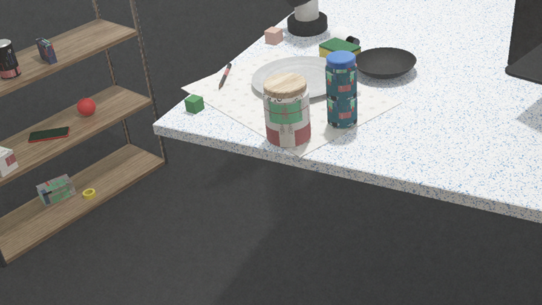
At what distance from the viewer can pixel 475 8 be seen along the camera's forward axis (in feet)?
5.63

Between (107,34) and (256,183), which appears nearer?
(107,34)

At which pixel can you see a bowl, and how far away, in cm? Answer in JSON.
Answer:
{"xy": [385, 62], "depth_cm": 147.5}

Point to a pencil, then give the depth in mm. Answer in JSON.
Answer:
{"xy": [225, 75], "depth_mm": 1474}

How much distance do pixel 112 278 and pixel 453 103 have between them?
1.35 meters

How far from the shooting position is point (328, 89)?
121.2 centimetres

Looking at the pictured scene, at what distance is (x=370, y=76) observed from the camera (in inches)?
55.14

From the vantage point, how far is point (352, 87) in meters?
1.20

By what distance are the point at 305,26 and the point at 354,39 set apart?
0.16 meters

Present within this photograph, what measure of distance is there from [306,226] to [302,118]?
3.808 ft

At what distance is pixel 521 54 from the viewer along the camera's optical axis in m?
1.22

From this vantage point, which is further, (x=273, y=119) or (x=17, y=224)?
(x=17, y=224)

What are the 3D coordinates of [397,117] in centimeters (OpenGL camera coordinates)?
(25.5, 7.1, -127.6)

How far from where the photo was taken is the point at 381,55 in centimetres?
148.4

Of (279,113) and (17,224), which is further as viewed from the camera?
(17,224)

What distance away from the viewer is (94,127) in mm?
2390

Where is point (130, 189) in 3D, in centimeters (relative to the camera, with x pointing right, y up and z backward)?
(-57.0, -15.1, -257.3)

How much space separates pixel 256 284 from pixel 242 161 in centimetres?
72.6

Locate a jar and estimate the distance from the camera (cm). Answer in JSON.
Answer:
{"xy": [341, 89], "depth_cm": 119.6}

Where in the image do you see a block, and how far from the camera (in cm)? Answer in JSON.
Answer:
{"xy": [273, 36], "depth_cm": 161.0}

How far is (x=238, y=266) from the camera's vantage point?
2.14m
